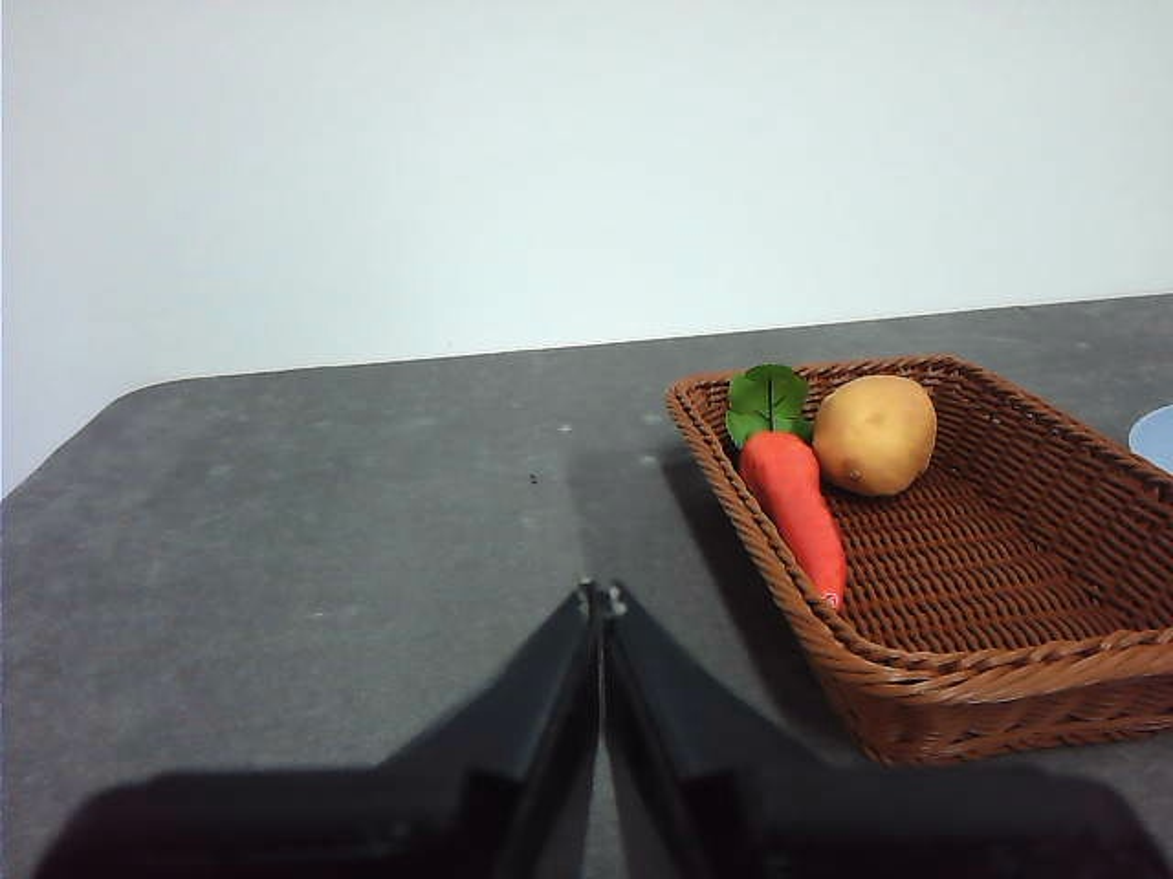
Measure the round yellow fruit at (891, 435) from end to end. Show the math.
Actual size ≈ 6.4 cm
Edge pixels: (814, 435), (935, 435)
Size in the image = 935 - 814 = 121 px
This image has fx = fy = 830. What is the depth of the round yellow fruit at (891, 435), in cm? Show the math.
Distance = focal length · actual size / size in the image = 830 · 6.4 / 121 = 43.9 cm
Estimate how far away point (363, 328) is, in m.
0.761
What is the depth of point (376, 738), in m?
0.329
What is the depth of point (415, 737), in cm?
32.9
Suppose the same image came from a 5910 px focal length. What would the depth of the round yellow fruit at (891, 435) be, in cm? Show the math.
Distance = focal length · actual size / size in the image = 5910 · 6.4 / 121 = 312.6 cm
